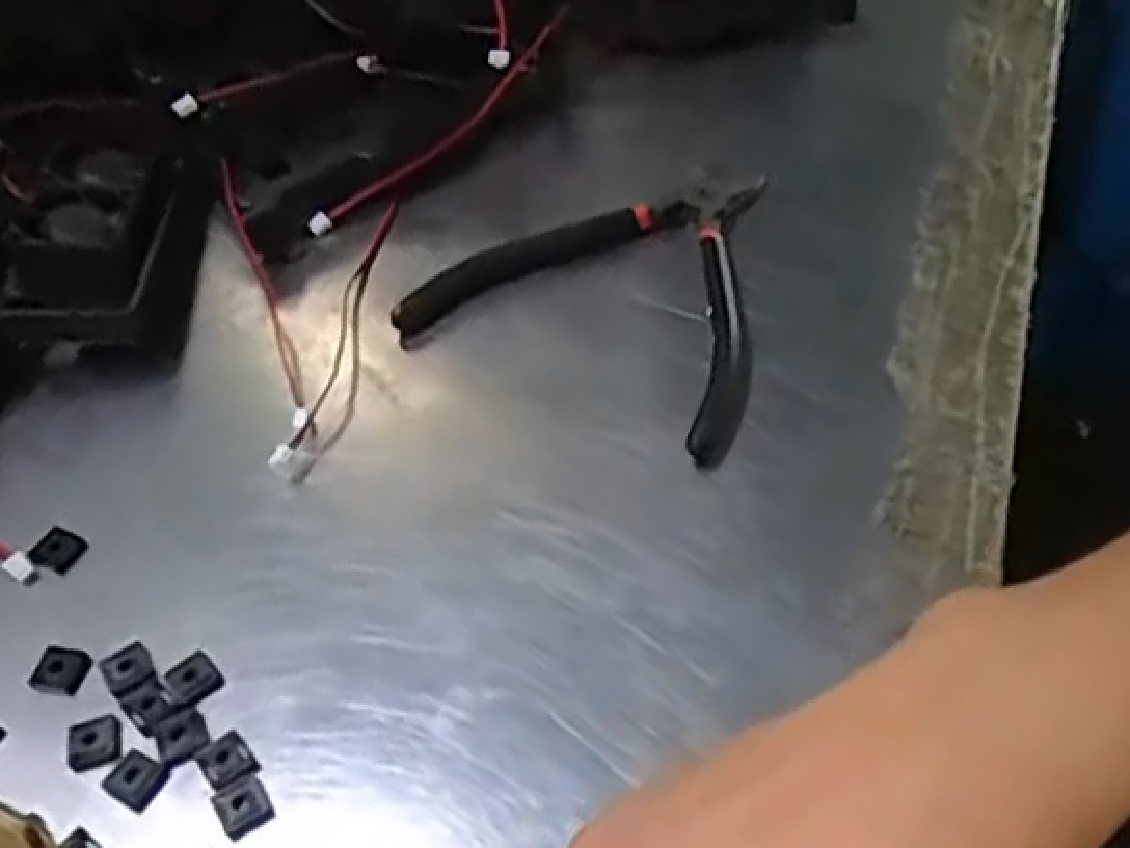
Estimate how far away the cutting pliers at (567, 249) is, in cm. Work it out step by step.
Edge pixels: (389, 317), (747, 320)
True size parallel to the image plane ≈ 13.2 cm
Size in pixels = √((747 − 389)² + (320 − 317)²) = 358 px
Focal length ≈ 1220 px
Distance from the camera = focal length × true size / size in pixels = 1220 × 13.2 / 358 = 45.0 cm
